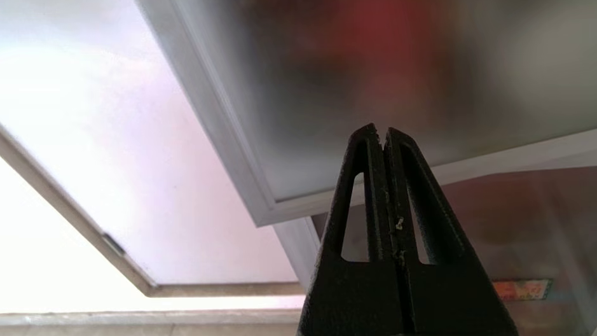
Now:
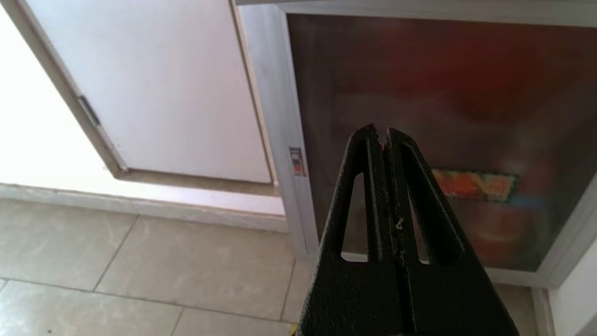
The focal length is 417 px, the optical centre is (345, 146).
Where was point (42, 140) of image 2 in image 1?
[72, 274]
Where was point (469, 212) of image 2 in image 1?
[507, 310]
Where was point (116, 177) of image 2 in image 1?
[147, 295]
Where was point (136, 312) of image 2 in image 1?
out of view
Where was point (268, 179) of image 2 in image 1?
[296, 279]
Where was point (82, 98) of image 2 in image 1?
[106, 235]
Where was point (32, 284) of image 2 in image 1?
out of view
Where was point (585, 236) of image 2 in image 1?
out of view
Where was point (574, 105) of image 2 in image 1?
out of view
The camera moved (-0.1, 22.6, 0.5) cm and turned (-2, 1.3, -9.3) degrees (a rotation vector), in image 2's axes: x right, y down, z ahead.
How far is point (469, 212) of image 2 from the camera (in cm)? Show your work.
Match in image 1: (507, 310)
Lens distortion: small
Without the rotation = (507, 310) rotated by (2, -1.3, 9.3) degrees = (467, 315)
Parallax in y = 315 − 212 = 103 px
Pixels from centre = 315 − 146 = 169 px
Depth = (focal length × move down − pixels from centre × move ahead) ÷ parallax = (417 × 22.6 − 169 × 0.5) ÷ 103 = (9424.2 − 84.5) ÷ 103 = 9339.7 ÷ 103 = 90.7 cm
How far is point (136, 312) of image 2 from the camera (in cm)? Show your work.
Match in image 1: out of view, so can't triangulate
Depth by eye ≈ 120.5 cm
